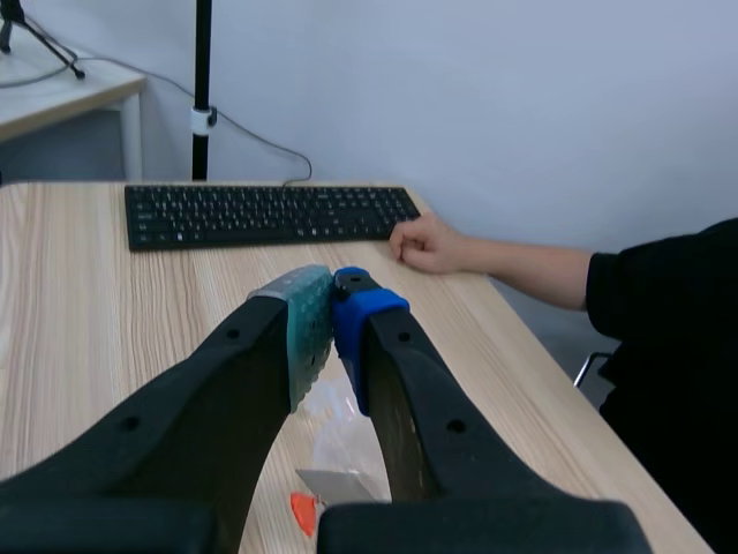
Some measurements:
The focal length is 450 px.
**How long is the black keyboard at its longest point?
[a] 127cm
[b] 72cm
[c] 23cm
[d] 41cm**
d

